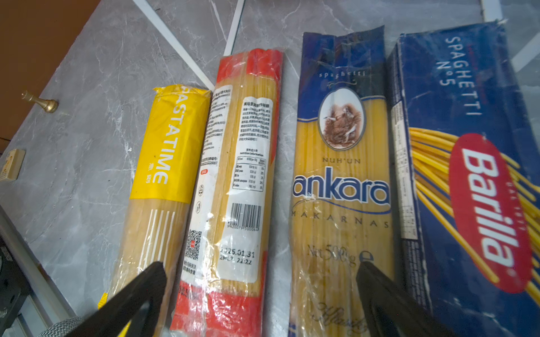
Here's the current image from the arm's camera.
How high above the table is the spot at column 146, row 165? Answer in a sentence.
It's 0.034 m up.
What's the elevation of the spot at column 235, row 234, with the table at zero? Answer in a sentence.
It's 0.032 m up.
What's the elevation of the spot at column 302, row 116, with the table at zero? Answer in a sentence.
It's 0.029 m up.
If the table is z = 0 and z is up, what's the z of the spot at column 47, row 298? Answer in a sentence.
Its height is 0.000 m.
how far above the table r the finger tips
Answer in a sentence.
The drop is 0.088 m.
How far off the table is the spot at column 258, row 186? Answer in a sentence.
It's 0.028 m up.
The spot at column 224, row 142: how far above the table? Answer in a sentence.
It's 0.033 m up.
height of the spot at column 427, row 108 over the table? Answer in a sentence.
Its height is 0.038 m.
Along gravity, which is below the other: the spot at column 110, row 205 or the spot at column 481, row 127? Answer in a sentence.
The spot at column 110, row 205 is lower.
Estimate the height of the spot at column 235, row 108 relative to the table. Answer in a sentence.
Its height is 0.032 m.
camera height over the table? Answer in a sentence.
The camera is at 0.189 m.
